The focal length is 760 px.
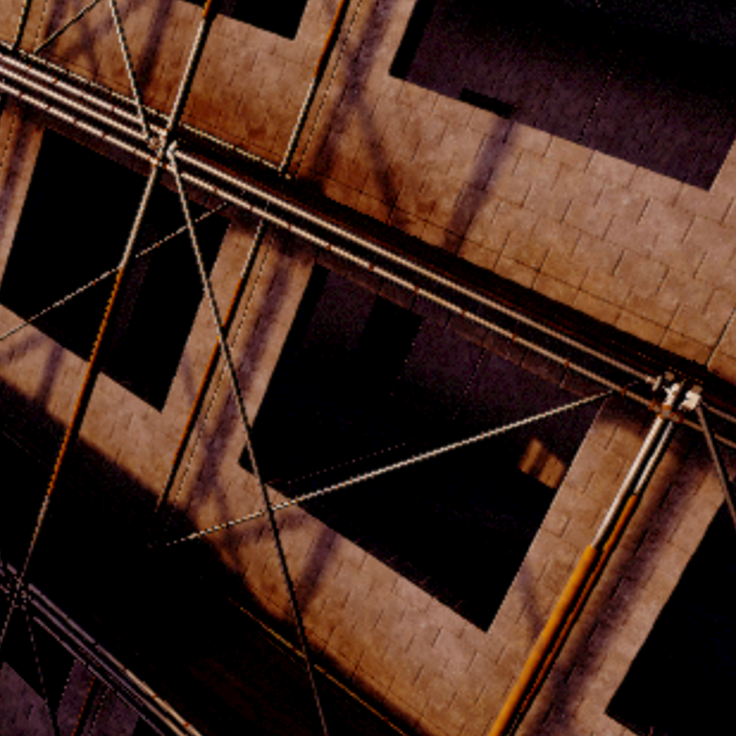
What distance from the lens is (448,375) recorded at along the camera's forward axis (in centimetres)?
1519

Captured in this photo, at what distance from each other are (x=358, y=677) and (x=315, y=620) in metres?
0.65

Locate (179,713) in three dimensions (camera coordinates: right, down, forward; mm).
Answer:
(-1441, 2651, 5943)

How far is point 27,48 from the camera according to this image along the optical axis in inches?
348

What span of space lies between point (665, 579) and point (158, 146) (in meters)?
5.05

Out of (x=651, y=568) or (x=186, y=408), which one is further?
(x=186, y=408)

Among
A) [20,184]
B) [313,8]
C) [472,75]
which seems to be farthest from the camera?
[472,75]

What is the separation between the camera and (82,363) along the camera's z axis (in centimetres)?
867

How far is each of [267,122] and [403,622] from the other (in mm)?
4867

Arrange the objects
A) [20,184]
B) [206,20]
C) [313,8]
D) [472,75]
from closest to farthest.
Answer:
1. [206,20]
2. [313,8]
3. [20,184]
4. [472,75]

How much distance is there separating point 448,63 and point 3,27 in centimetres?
852

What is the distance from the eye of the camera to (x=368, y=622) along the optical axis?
711cm

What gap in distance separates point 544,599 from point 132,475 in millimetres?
4601

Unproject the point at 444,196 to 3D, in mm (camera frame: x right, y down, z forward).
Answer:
(663, -1482, 6527)

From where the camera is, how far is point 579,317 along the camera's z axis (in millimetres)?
5075

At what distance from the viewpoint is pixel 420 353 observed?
15451 mm

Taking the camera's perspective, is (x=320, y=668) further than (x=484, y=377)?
No

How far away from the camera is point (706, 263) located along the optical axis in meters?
5.59

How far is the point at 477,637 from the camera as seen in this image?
6607mm

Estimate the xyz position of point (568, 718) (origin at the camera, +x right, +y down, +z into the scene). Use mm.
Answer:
(1643, 2858, 6272)

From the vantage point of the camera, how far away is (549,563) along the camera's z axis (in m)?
6.28

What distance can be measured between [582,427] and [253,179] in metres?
10.1

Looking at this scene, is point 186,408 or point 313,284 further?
point 186,408
